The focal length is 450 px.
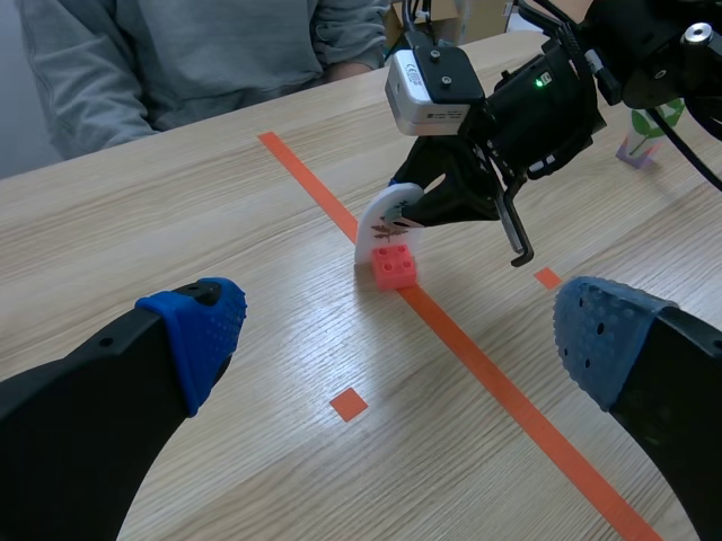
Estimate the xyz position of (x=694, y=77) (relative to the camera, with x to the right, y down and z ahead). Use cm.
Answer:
(16.5, -10.2, 22.0)

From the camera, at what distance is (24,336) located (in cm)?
34.5

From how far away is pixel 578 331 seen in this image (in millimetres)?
102

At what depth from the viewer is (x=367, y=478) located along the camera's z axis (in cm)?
29.3

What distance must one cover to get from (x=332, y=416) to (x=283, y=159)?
296 mm

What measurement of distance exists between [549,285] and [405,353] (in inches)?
5.96

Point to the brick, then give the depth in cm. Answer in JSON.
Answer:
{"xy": [394, 267], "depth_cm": 37.7}

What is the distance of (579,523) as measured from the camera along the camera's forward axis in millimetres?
280

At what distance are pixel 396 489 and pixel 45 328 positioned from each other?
0.982ft

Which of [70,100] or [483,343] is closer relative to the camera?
[483,343]

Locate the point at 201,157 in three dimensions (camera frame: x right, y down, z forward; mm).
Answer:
(-181, -135, 487)

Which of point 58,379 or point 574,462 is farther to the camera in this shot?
point 574,462

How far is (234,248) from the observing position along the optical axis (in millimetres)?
409

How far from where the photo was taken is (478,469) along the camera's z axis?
0.299 m

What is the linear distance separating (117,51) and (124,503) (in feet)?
2.203

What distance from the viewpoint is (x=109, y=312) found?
1.186ft

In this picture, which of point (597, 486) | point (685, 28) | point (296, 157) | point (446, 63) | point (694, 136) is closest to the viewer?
point (685, 28)

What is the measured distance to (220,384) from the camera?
328mm

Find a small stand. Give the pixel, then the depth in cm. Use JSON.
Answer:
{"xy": [645, 129], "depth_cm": 48.2}
